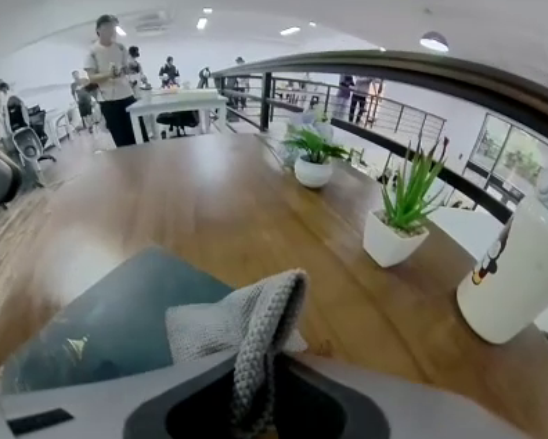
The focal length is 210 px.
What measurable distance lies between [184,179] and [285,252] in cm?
23.5

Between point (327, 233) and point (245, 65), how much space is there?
159.3 centimetres

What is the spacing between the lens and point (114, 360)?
0.306 ft

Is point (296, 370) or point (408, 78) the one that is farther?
point (408, 78)

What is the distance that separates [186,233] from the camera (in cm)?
22.8

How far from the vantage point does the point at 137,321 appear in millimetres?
119

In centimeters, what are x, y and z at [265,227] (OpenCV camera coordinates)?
(-1.1, 1.0, 24.9)

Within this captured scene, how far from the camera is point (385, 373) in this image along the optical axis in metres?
0.12

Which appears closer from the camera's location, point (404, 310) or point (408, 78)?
point (404, 310)

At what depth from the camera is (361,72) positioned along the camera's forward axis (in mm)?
536

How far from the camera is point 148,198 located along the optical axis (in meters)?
0.29

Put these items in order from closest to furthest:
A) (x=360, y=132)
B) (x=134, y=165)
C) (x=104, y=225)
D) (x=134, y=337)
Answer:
(x=134, y=337) < (x=104, y=225) < (x=134, y=165) < (x=360, y=132)

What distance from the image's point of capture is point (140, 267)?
16.1cm

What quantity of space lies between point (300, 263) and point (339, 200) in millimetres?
162

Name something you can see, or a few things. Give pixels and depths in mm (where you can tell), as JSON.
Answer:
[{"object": "cloth", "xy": [237, 326]}, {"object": "jug", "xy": [532, 243]}, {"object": "notebook", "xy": [97, 320], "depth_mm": 113}]

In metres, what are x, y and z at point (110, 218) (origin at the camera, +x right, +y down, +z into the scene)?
(-0.224, -0.008, 0.241)

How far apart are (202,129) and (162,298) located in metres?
3.30

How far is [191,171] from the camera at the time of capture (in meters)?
0.38
